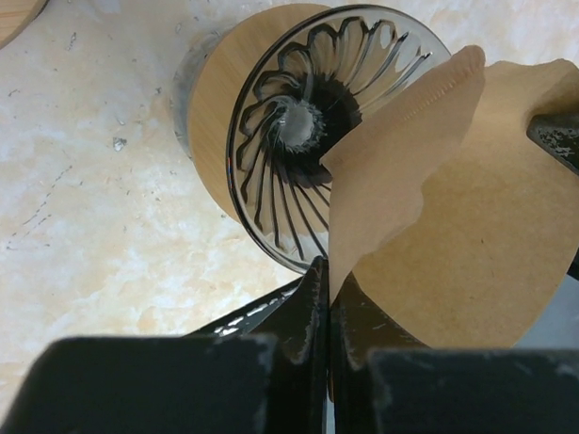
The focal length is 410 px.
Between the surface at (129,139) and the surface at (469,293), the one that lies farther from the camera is the surface at (129,139).
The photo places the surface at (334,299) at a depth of 102 mm.
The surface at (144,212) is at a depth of 305 mm.
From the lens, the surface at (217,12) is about 274 mm away.
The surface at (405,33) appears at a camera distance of 154 mm.
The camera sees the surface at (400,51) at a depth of 162 mm.
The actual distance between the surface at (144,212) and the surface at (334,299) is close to 234 mm.
